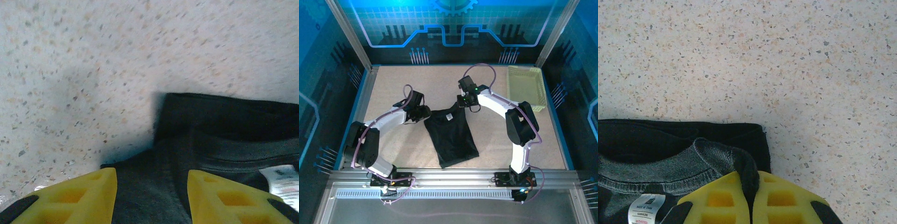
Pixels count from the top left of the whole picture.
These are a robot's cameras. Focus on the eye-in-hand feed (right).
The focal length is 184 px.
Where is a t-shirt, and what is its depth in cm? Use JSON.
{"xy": [668, 140], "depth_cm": 16.9}
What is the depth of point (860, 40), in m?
0.148
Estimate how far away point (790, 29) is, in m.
0.159
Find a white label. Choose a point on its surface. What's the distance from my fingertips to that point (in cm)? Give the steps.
Where the fingertips would meet: pixel (751, 181), depth ≈ 9.3 cm
White label: pixel (645, 207), depth ≈ 14.7 cm
Ahead = object depth - fingertip depth = 14.7 - 9.3 = 5.4 cm
Right of the fingertips ≈ -8.5 cm
Down from the fingertips ≈ 4.2 cm
Straight-line distance = sqrt(ahead^2 + right^2 + down^2) = sqrt(5.4^2 + (-8.5)^2 + 4.2^2) = 10.9 cm
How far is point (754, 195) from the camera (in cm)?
6.8
